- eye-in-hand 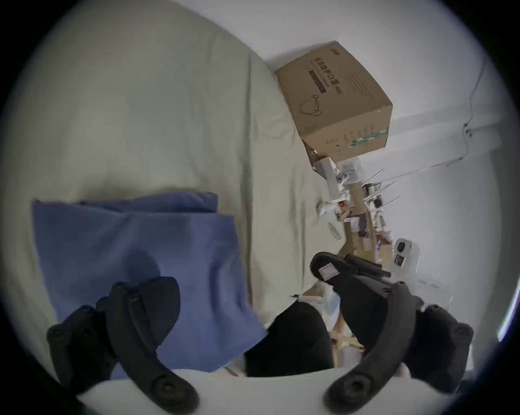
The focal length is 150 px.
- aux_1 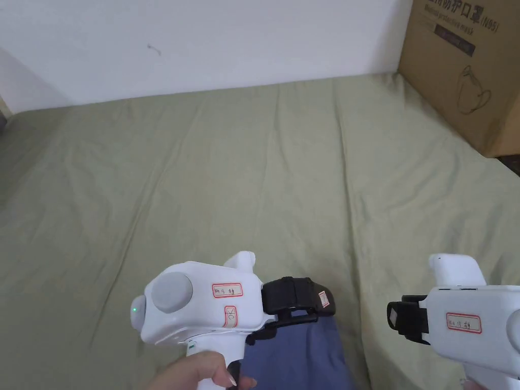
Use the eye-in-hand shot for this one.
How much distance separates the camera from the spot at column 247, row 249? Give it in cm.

Approximately 24.3 cm.

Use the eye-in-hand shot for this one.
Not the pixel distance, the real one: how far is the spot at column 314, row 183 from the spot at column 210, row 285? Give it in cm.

Estimated: 59.0 cm.

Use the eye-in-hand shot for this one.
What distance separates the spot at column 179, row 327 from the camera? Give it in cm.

Roughly 11.3 cm.

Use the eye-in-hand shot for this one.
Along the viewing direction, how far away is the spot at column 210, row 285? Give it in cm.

Roughly 16.6 cm from the viewpoint.

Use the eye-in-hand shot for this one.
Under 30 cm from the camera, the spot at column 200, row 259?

yes

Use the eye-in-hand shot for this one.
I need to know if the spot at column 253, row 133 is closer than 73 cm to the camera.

yes

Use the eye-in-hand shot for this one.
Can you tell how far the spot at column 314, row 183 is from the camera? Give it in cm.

It's roughly 63.6 cm from the lens.

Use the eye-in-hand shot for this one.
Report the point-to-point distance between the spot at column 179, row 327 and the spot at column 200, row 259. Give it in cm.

It comes to 8.2 cm.

